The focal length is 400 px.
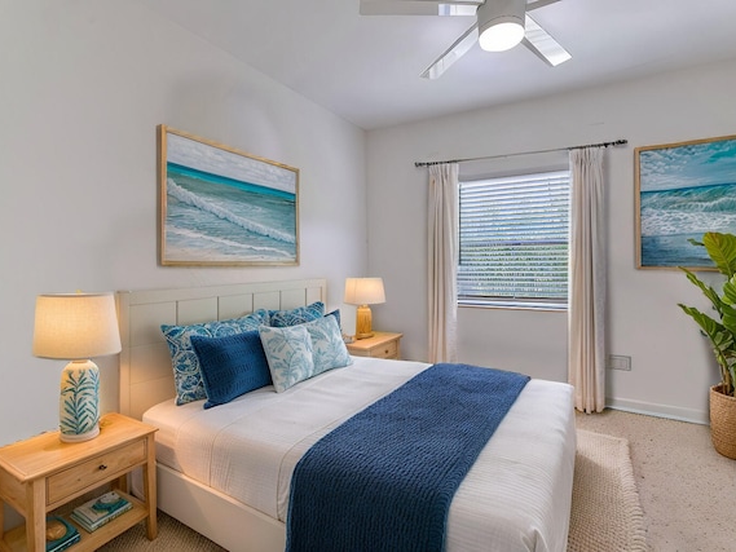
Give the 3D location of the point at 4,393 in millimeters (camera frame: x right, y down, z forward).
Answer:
(-1593, 517, 1781)

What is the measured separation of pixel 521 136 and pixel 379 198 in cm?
154

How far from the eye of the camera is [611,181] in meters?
3.25

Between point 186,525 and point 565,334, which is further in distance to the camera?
point 565,334

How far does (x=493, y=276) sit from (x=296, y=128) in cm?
228

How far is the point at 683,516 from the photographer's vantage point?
196cm

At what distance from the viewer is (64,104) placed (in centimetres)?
196

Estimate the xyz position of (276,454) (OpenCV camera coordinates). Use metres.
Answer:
(-0.36, 0.71, 1.59)

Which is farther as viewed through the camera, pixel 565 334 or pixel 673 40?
pixel 565 334

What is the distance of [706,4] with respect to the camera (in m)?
2.21

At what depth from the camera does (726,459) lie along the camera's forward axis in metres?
2.48

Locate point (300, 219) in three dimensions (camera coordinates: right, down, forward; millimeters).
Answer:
(-573, -487, 3418)

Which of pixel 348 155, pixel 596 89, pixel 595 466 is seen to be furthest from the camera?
pixel 348 155

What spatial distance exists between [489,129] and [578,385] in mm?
2424

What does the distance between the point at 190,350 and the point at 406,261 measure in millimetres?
2502

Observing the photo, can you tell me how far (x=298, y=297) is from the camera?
10.8ft

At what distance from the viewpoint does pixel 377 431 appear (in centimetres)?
169

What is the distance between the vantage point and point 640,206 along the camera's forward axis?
10.3 feet

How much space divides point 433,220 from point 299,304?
5.20 feet

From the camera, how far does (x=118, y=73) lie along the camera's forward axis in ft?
7.12

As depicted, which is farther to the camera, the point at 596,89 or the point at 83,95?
the point at 596,89

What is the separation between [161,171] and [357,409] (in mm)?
1768

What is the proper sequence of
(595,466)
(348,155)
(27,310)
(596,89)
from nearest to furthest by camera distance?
(27,310) → (595,466) → (596,89) → (348,155)
